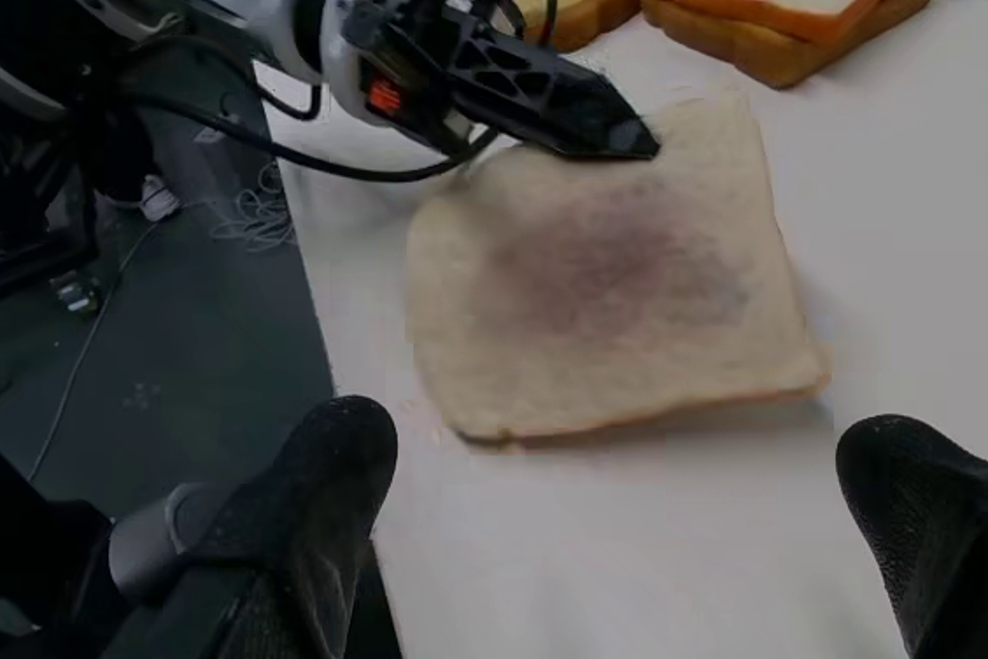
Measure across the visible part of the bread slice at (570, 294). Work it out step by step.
Actual size ≈ 14.4 cm
Edge pixels: (411, 337), (782, 239)
Size in the image = √((782 − 411)² + (337 − 239)²) = 384 px
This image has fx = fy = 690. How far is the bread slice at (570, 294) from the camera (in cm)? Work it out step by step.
Depth = focal length × actual size ÷ size in the image = 690 × 14.4 ÷ 384 = 25.9 cm
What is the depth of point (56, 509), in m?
0.41
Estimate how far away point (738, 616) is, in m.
0.19
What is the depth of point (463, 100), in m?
0.23
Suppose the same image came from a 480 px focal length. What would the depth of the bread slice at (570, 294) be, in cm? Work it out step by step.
Depth = focal length × actual size ÷ size in the image = 480 × 14.4 ÷ 384 = 18.0 cm
